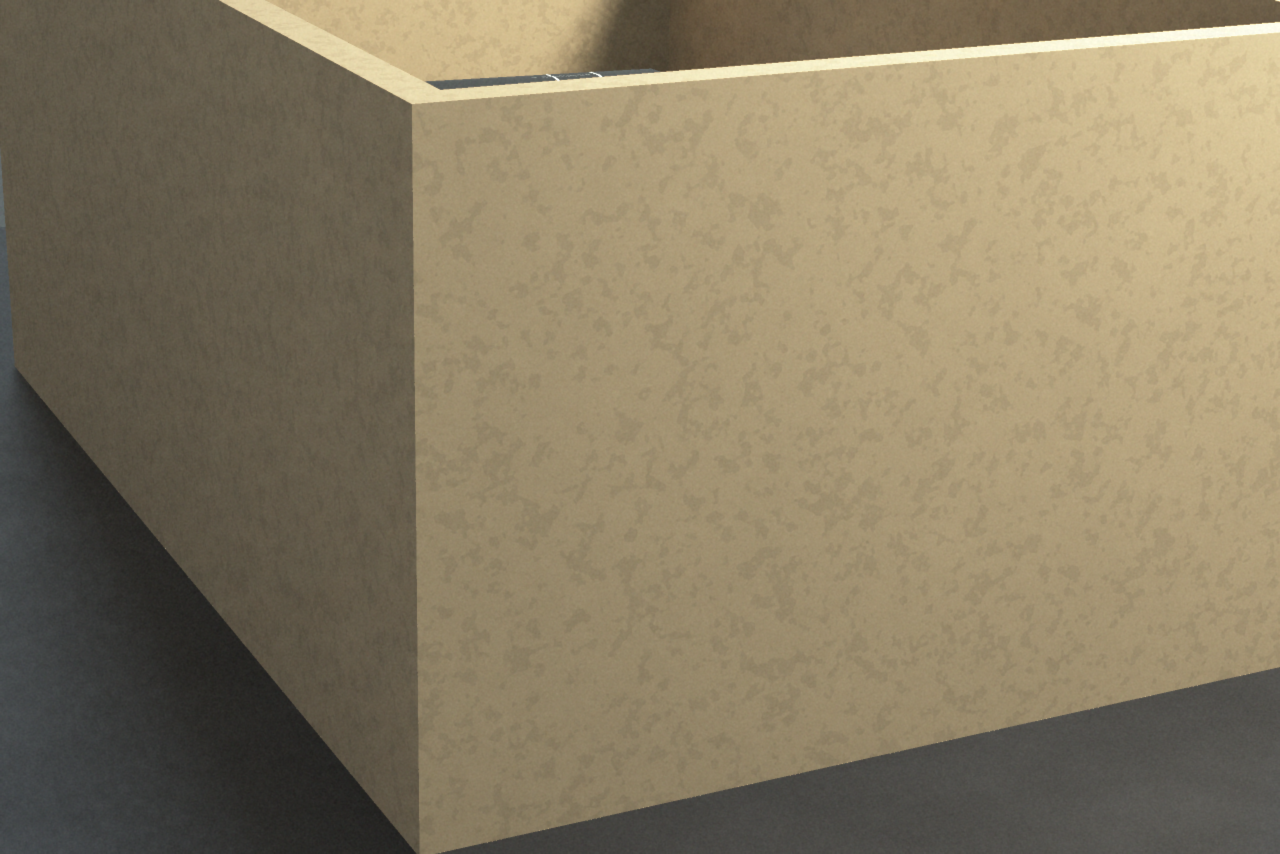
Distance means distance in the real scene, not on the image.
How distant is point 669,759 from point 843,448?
0.083 metres

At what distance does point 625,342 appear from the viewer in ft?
1.767

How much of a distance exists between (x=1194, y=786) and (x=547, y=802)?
156 millimetres

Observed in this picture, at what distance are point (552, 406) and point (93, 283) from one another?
26.8 centimetres

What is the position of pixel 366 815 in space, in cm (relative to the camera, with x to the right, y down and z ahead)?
(-6.3, 8.9, 57.3)

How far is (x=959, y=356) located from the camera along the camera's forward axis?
0.580 metres

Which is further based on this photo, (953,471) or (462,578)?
(953,471)

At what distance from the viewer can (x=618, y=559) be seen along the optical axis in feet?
1.821

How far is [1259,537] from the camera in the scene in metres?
0.642

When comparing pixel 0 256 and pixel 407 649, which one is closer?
pixel 407 649

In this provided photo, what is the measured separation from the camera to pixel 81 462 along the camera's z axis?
78.6cm

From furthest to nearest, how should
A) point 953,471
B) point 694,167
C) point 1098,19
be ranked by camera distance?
point 1098,19 → point 953,471 → point 694,167

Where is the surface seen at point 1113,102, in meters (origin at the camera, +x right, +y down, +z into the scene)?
(0.109, -0.075, 0.578)

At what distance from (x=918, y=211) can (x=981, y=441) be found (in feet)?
0.203

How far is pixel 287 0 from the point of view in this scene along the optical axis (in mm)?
867

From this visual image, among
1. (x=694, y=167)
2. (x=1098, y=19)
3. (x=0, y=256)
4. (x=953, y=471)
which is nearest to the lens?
(x=694, y=167)

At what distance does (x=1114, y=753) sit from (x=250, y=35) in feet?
0.887

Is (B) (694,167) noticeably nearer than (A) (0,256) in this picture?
Yes

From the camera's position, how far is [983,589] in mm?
606

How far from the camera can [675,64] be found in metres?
0.937

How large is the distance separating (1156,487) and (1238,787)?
7.7cm

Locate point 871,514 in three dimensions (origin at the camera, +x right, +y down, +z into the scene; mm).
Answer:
(54, 20, 583)

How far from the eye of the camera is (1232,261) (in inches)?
23.97
